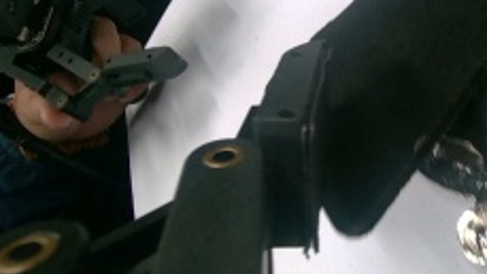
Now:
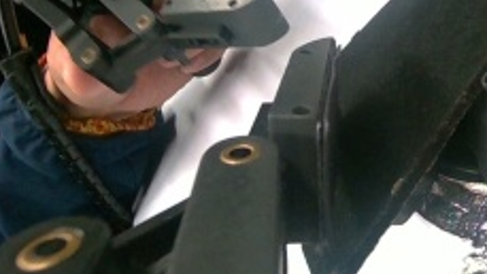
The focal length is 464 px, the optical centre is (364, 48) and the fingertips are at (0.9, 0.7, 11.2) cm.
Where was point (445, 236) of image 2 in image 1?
[449, 193]
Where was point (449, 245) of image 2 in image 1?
[453, 201]
